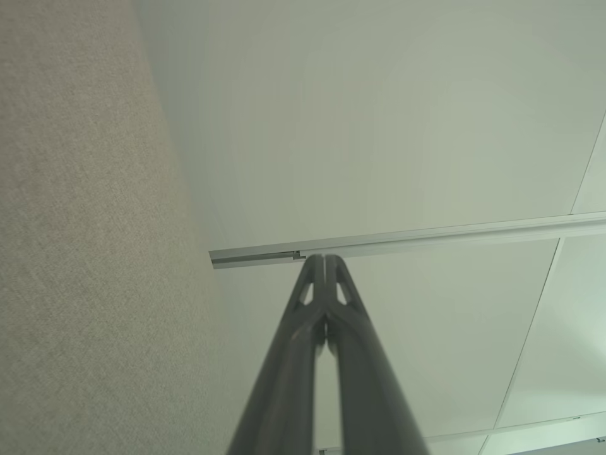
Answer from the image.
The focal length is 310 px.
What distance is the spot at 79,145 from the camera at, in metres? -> about 0.231 m
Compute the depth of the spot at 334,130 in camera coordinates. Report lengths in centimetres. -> about 68.5 cm
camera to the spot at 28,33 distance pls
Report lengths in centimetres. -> about 19.9 cm
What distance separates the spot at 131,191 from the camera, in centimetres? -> about 29.1 cm
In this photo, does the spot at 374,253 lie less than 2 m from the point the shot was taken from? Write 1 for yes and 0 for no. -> 1
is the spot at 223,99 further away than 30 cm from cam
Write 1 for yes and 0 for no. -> 1
